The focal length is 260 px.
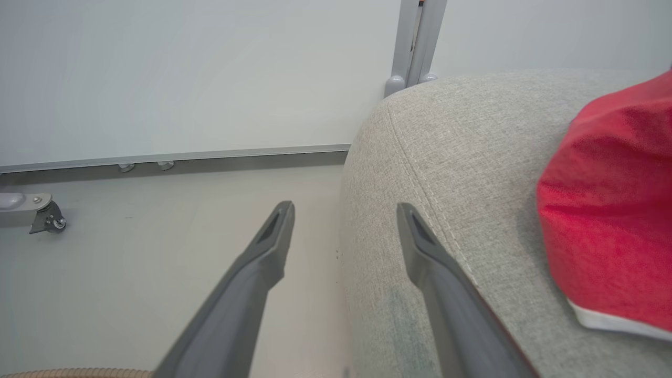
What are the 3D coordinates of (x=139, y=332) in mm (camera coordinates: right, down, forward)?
(-297, 219, 379)

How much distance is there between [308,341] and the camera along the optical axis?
37.4 cm

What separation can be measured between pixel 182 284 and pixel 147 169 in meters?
0.358

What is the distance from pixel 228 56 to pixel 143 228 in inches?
14.78

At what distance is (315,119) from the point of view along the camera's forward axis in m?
0.537

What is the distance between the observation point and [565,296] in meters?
0.098

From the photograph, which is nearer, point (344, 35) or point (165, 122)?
point (344, 35)

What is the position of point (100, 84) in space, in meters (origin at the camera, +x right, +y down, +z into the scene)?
(-0.416, -0.185, 0.440)

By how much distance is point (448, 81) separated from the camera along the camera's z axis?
244 mm

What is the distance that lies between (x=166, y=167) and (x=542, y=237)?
0.731m

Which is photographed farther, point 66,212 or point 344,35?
point 66,212

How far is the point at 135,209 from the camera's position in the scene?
1.792ft

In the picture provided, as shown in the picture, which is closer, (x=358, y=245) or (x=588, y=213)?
(x=588, y=213)

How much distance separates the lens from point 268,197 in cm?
56.8

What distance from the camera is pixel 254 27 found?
409 mm

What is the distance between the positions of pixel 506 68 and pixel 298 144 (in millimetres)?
445

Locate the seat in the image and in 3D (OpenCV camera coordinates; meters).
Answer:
(462, 174), at (0.078, -0.009, 0.157)

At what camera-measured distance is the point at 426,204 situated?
6.22 inches
